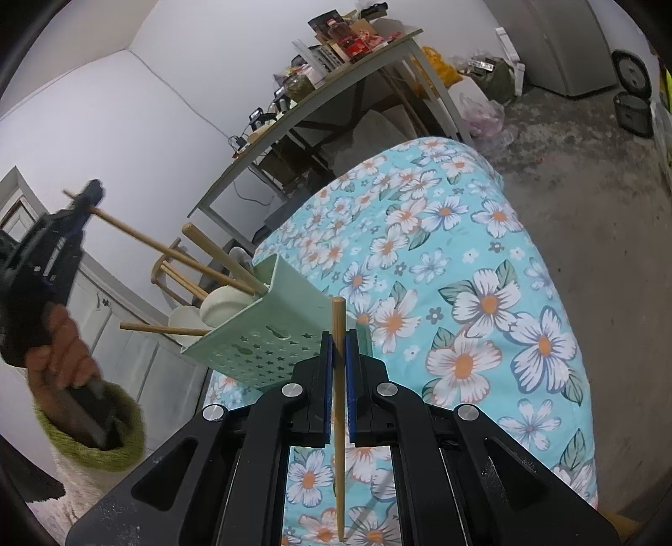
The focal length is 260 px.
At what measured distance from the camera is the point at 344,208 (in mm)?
508

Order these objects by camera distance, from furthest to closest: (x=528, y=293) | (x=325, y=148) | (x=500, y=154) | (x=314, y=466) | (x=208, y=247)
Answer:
(x=325, y=148) → (x=500, y=154) → (x=314, y=466) → (x=528, y=293) → (x=208, y=247)

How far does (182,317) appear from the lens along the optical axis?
290mm

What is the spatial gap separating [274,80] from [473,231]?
181.9 centimetres

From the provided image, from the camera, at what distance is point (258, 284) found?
0.601 ft

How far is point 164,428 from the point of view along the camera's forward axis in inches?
44.57

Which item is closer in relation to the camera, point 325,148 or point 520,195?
point 520,195

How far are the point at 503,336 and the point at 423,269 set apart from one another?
0.406 ft

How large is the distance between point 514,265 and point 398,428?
21.8cm

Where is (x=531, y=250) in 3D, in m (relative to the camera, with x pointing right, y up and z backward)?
(0.197, 0.026, -0.217)

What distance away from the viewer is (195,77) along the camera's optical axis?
1.51 meters

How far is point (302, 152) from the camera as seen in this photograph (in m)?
1.85

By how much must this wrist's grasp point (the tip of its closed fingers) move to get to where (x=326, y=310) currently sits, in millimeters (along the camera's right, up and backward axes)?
(-17, 3, -119)

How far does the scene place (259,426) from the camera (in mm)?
61

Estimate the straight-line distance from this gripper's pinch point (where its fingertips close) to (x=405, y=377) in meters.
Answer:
0.13

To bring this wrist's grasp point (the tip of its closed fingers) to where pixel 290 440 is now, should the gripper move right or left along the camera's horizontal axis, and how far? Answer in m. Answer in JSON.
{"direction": "left", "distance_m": 0.017}

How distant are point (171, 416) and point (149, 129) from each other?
2.12m

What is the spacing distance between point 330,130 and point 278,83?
52.1 centimetres

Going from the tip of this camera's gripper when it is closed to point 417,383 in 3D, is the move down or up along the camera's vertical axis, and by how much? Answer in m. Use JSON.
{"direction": "down", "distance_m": 0.060}

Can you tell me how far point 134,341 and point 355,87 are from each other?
7.128 feet

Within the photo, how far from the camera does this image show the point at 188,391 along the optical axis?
1.39 metres

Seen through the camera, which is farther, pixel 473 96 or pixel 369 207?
pixel 473 96

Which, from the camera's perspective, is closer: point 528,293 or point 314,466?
point 528,293

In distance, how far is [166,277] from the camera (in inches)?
51.32

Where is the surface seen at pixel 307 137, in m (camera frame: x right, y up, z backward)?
(-0.283, 1.102, -1.835)

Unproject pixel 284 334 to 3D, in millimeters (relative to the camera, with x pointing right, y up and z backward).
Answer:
(-54, -54, -229)

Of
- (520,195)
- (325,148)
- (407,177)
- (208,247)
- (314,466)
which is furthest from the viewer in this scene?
(325,148)
